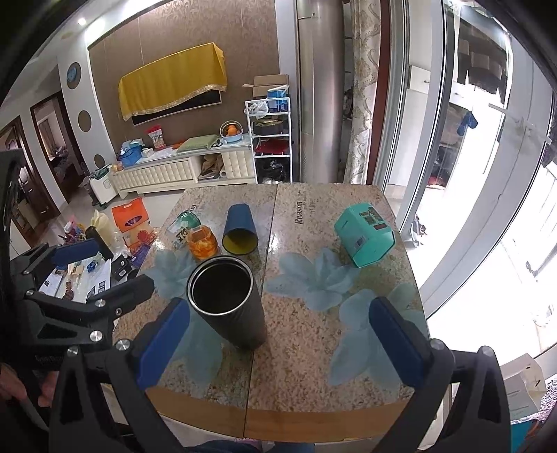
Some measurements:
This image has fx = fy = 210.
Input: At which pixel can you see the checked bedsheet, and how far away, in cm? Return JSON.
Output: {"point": null, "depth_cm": null}
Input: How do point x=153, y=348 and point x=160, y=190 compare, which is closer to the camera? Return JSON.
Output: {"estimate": "point x=153, y=348"}
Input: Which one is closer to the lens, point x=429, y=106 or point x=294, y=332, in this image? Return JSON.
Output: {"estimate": "point x=294, y=332"}
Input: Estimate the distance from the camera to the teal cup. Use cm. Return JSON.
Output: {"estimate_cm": 30.4}
